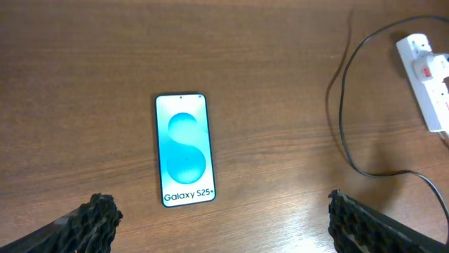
fingertip advance needed to reach the phone - 0.193 m.
the phone left or right of hand - Left.
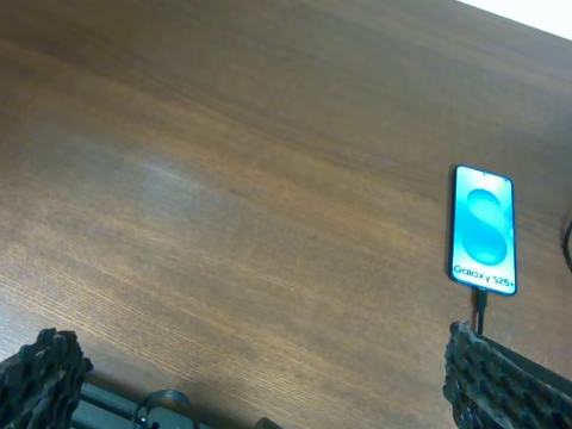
fingertip advance needed to reach the phone - 0.313 m.
the phone left or right of hand - Right.
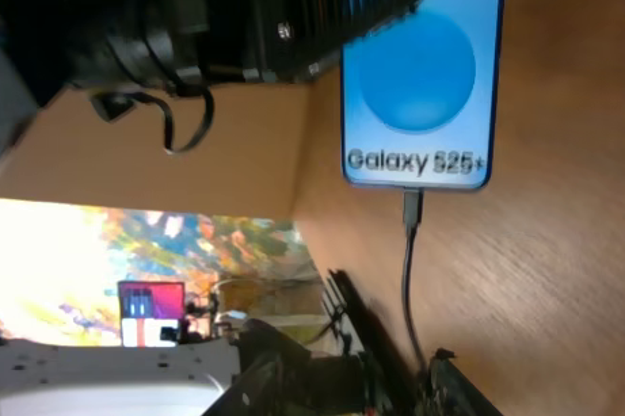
fingertip advance needed to reach the phone at (420, 68) - 0.146 m.
the phone at (420, 68) left or right of hand - Right.
